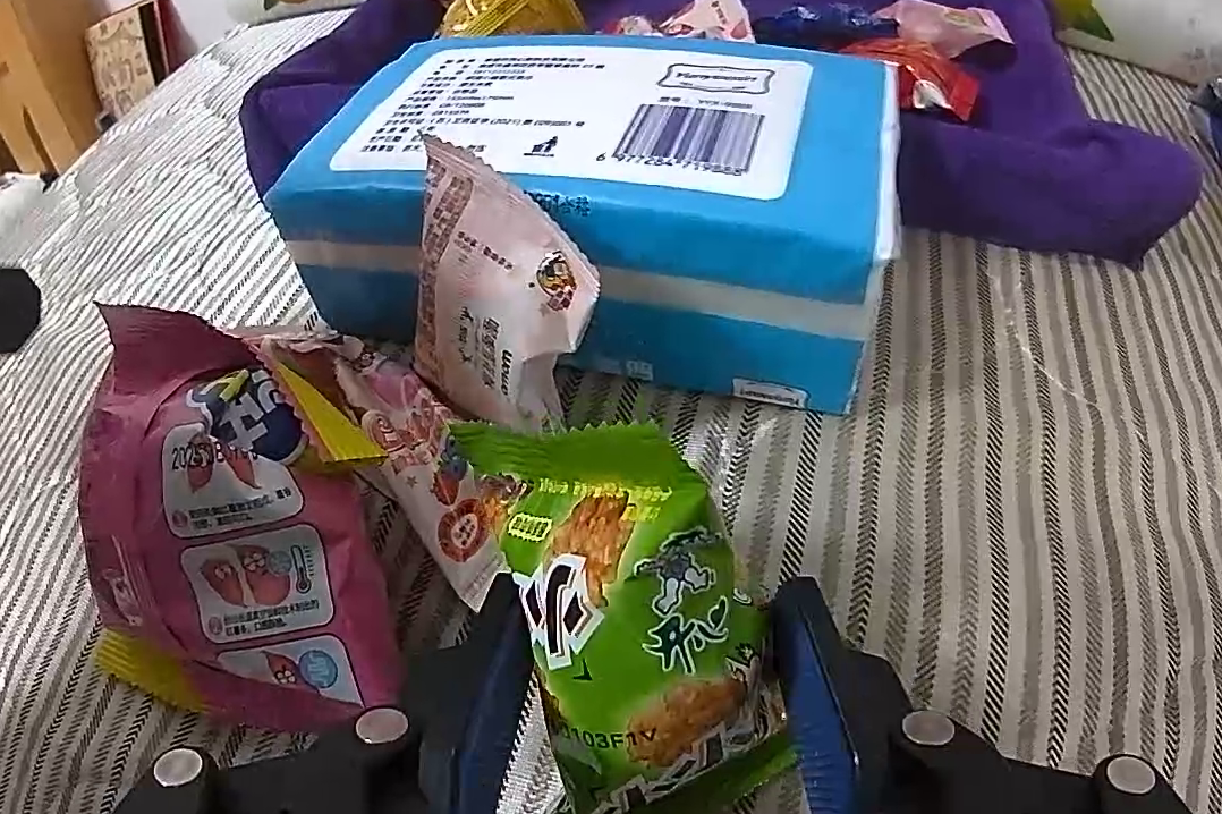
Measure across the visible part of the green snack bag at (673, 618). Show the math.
Physical size ≈ 3.4 cm
Endpoints: (532, 645), (758, 603)
Size in the image = √((758 - 532)² + (645 - 603)²) = 230 px
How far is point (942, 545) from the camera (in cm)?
14.9
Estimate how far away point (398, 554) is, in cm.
15.4
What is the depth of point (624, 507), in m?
0.096
